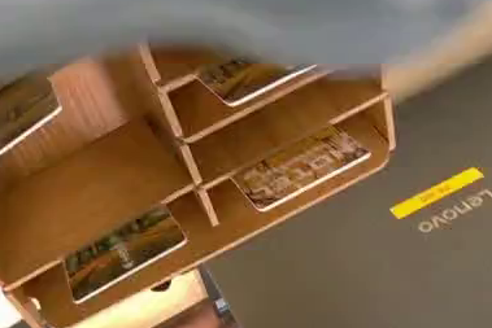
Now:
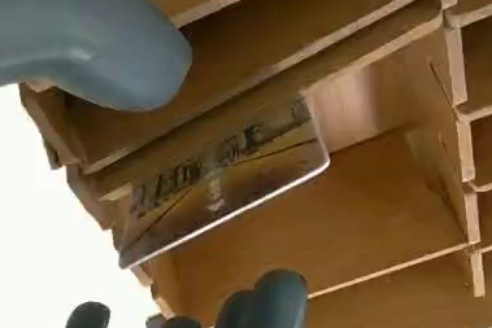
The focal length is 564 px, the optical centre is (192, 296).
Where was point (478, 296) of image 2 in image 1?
[215, 224]
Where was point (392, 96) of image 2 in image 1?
[129, 92]
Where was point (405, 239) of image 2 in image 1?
[153, 187]
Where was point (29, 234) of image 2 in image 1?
out of view
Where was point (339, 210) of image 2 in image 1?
[107, 176]
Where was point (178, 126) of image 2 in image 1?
out of view
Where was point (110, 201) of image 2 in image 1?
out of view
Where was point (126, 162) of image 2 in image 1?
out of view
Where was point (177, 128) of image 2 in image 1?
out of view
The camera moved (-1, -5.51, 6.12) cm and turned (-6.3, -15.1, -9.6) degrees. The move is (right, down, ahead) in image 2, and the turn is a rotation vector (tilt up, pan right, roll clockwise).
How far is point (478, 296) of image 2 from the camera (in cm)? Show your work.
Match in image 1: (215, 224)
Lens distortion: small
Corrected for the turn = (215, 224) rotated by (6.3, 15.1, 9.6) degrees = (389, 173)
Parallax in y = 173 - 296 = -123 px
Pixels from centre = 173 - 296 = -123 px
Depth = (focal length * move down - pixels from centre * move ahead) / parallax = (564 * (-5.51) - (-123) * 6.12) / (-123) = (-3107.64 - (-752.76)) / (-123) = -2354.88 / (-123) = 19.1 cm
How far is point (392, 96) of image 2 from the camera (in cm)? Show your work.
Match in image 1: (129, 92)
Lens distortion: small
Corrected for the turn = (129, 92) rotated by (6.3, 15.1, 9.6) degrees = (321, 20)
Parallax in y = 20 - 96 = -76 px
Pixels from centre = 20 - 296 = -276 px
Depth = (focal length * move down - pixels from centre * move ahead) / parallax = (564 * (-5.51) - (-276) * 6.12) / (-76) = (-3107.64 - (-1689.12)) / (-76) = -1418.52 / (-76) = 18.7 cm
